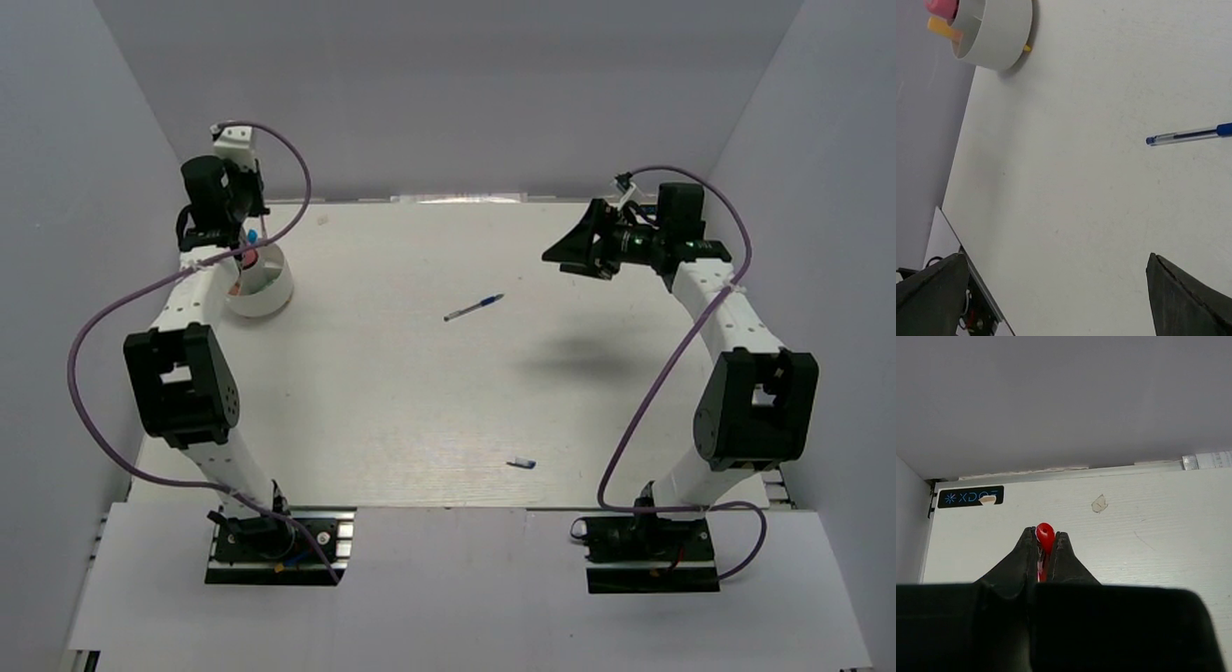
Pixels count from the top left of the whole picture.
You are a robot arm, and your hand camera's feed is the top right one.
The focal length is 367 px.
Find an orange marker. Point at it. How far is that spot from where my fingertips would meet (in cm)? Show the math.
Where the fingertips would meet: pixel (1057, 261), depth ≈ 14.9 cm
Orange marker: pixel (945, 29), depth ≈ 61.7 cm
Forward = object depth - fingertip depth = 61.7 - 14.9 = 46.8 cm
Right of the fingertips ≈ -21.1 cm
Down from the fingertips ≈ -34.3 cm
Distance = sqrt(forward^2 + right^2 + down^2) = sqrt(46.8^2 + (-21.1)^2 + (-34.3)^2) = 61.7 cm
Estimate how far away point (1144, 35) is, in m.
0.414
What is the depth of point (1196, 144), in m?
0.355
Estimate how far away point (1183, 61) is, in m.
0.372
